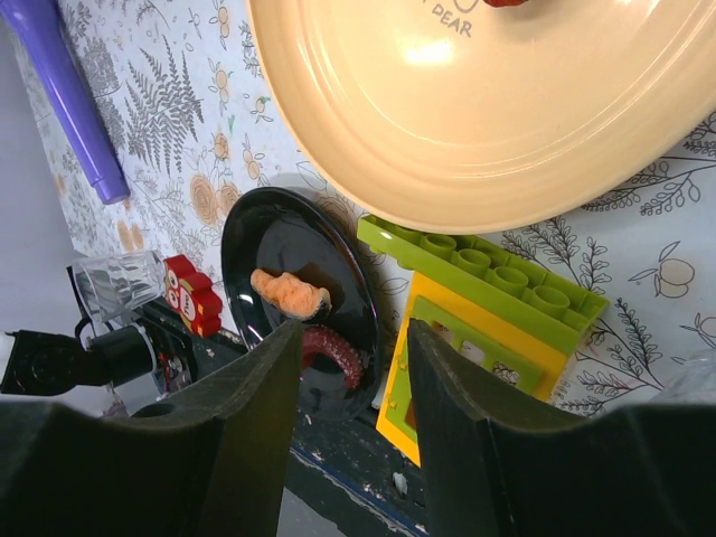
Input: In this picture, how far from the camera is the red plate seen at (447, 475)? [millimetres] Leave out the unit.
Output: Not in frame
Input: Where in the image do you see the black plate, and how far from the camera (in millimetres)?
Output: (280, 241), 277 mm
Input: Can you see the yellow block?
Output: Yes
Input: Is there a green brick in view?
Output: Yes
Input: Is the cream plate seen at (470, 123) nearer the camera than the surface at (470, 518), or is it the reverse?
Output: surface at (470, 518)
